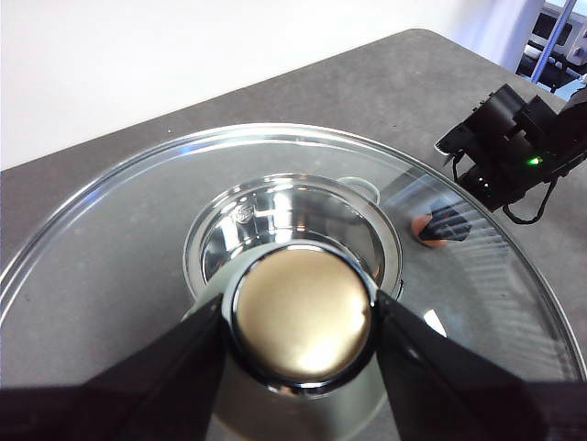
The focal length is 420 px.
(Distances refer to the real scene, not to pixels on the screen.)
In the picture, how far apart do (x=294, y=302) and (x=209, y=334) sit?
0.075ft

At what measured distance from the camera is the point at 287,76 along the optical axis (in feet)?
3.095

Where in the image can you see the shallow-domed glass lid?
[111,258]

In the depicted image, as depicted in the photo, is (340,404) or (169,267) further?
(169,267)

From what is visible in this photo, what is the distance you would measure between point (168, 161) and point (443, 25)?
1190mm

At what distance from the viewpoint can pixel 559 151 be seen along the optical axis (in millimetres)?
443

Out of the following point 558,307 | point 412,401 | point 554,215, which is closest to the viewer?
point 412,401

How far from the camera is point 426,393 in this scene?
0.286ft

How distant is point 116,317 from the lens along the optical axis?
0.546 metres

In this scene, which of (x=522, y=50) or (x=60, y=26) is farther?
(x=522, y=50)

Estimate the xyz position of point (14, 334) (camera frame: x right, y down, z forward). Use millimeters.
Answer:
(-360, 143, 526)

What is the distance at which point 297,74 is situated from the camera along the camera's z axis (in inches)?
37.41

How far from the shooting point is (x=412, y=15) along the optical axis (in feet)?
3.561

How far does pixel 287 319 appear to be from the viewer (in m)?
0.107

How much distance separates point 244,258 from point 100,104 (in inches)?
29.54

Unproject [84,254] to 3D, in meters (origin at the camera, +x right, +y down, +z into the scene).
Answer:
(-0.314, 0.048, 0.611)

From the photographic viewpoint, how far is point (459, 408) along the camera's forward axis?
7.4cm

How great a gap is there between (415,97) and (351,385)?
867mm
